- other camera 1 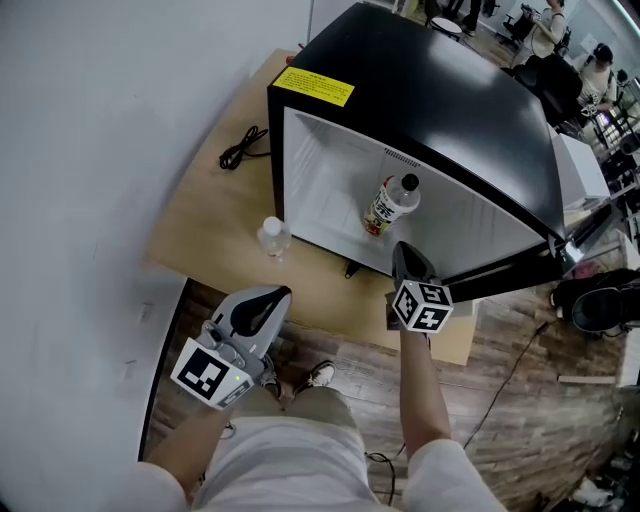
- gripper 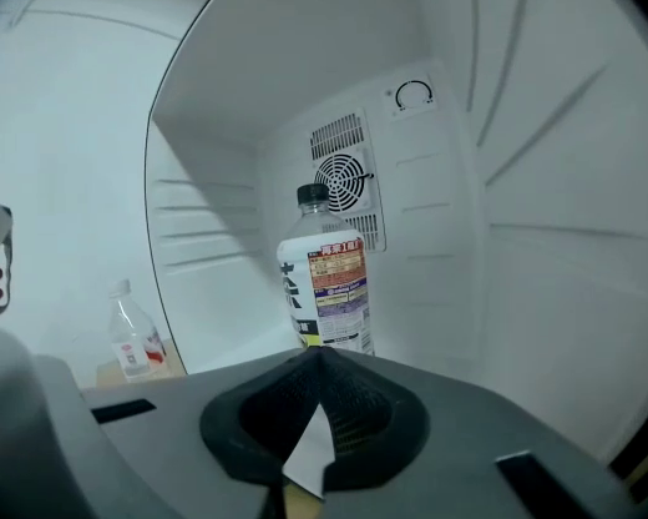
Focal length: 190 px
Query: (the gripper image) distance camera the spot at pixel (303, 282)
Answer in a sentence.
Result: The range from the camera to the spot at pixel (303, 282) is 5.8 inches.
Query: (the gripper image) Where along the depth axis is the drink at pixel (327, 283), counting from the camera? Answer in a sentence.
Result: The camera depth at the drink at pixel (327, 283) is 5.7 inches.
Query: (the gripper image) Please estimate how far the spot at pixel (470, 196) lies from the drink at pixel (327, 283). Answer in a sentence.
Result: The spot at pixel (470, 196) and the drink at pixel (327, 283) are 7.2 inches apart.
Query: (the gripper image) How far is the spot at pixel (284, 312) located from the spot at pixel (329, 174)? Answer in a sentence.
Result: The spot at pixel (284, 312) and the spot at pixel (329, 174) are 11.4 inches apart.
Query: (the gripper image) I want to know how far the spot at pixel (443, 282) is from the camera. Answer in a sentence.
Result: In camera coordinates, the spot at pixel (443, 282) has a depth of 8.1 inches.
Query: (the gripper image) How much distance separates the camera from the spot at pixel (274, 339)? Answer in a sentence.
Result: The distance between the lens and the spot at pixel (274, 339) is 14.7 inches.
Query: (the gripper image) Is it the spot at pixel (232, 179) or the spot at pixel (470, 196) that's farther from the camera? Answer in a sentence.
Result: Of the pair the spot at pixel (232, 179) and the spot at pixel (470, 196), the one farther out is the spot at pixel (232, 179).
